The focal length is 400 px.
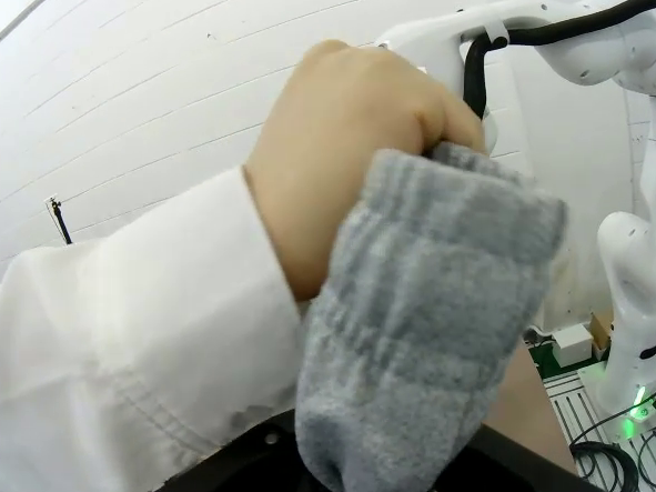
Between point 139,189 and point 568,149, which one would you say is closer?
point 568,149

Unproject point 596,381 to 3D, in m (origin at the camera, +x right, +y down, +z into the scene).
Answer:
(0.603, 0.302, 0.721)

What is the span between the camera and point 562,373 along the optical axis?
1.470 meters

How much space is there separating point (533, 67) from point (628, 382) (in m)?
1.320

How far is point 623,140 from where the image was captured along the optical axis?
56.84 inches

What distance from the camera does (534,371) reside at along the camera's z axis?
67.5 centimetres

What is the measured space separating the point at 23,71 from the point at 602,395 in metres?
2.848

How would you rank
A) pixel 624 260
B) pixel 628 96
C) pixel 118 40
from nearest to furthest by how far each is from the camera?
pixel 624 260, pixel 628 96, pixel 118 40

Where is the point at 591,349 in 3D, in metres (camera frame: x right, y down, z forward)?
(1.113, 0.434, 1.402)

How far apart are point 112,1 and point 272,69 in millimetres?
954

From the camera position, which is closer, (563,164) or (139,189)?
(563,164)

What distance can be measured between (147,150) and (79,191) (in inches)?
20.43

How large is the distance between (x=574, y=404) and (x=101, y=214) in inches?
85.63

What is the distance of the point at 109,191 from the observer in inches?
73.05

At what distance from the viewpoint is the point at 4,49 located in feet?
5.311

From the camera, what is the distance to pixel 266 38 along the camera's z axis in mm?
1560

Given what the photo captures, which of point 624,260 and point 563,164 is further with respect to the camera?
point 563,164

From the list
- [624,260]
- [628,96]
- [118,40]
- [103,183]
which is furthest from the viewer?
[103,183]

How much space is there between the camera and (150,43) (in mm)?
1599

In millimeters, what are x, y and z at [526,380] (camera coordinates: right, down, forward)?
(377, 253, 667)

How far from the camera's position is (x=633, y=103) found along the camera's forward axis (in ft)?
4.517

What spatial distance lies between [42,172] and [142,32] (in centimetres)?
99.9

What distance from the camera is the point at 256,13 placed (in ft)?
5.003
